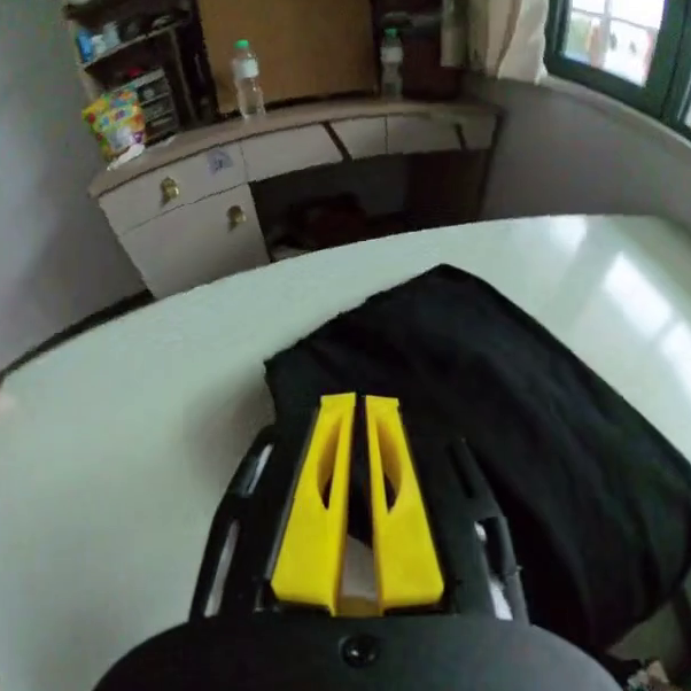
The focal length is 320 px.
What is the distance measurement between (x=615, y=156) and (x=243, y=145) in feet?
4.018

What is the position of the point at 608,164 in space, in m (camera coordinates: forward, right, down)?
(0.759, 0.841, -0.649)

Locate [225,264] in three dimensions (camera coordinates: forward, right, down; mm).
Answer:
(1305, -505, -350)

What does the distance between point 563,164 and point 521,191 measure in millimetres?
252

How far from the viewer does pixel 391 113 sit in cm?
104.3

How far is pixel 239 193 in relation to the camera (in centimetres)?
110.6

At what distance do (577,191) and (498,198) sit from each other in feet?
1.460

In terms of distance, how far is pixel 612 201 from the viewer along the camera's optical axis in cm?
80.2

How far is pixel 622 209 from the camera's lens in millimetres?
776

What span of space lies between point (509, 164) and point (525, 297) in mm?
1211

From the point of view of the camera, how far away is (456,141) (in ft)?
3.924

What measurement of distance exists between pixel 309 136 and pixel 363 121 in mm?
203

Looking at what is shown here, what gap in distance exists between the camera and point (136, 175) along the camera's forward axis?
887mm

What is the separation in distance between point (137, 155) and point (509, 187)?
1.507 metres

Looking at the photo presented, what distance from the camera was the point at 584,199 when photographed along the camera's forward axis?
91.1 centimetres

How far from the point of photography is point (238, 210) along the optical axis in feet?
3.793

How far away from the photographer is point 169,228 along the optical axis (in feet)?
3.556

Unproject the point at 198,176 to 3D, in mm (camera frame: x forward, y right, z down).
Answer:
(992, -514, -600)
